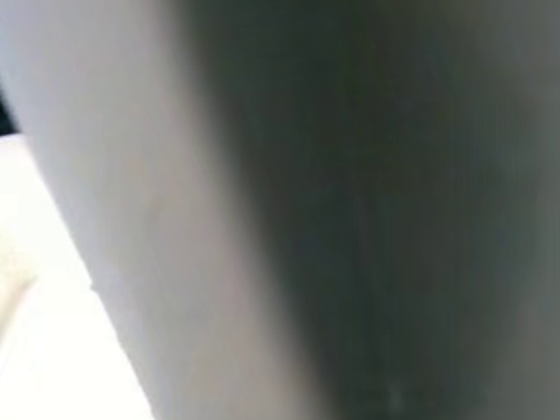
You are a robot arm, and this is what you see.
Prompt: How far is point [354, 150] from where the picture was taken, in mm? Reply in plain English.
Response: The camera sees point [354, 150] at a depth of 40 millimetres.

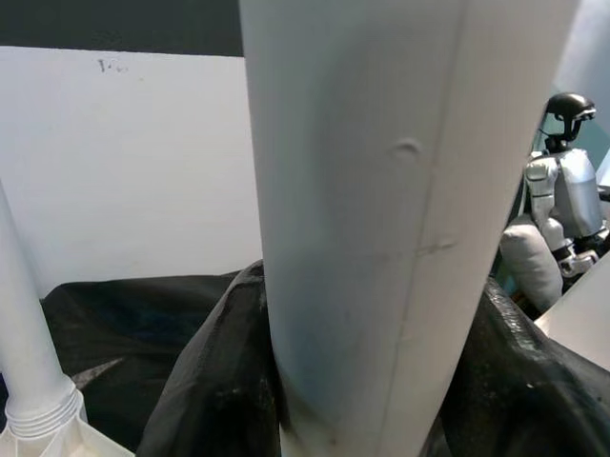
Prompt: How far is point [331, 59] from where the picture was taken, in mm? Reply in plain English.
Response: The camera sees point [331, 59] at a depth of 46 millimetres.

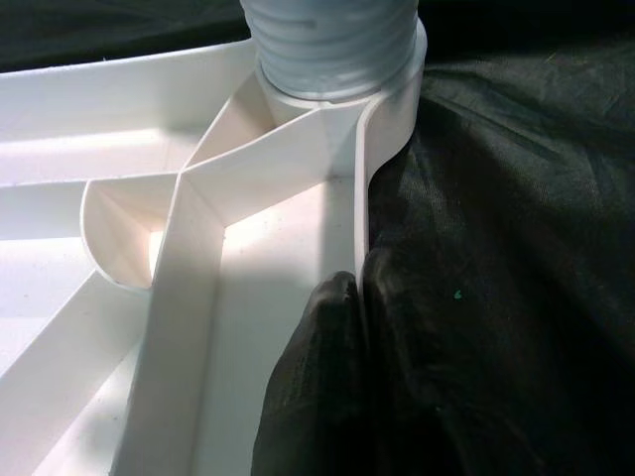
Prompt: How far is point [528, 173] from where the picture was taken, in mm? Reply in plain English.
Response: The camera sees point [528, 173] at a depth of 136 millimetres.

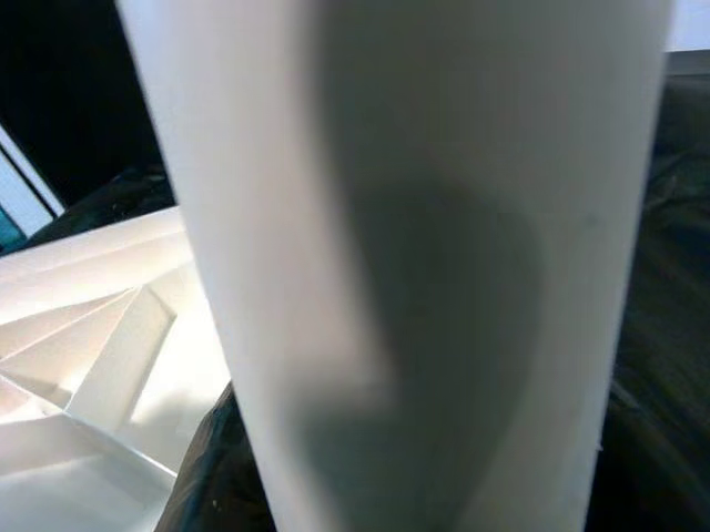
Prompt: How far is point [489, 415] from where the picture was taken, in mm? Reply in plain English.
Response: The camera sees point [489, 415] at a depth of 57 millimetres.

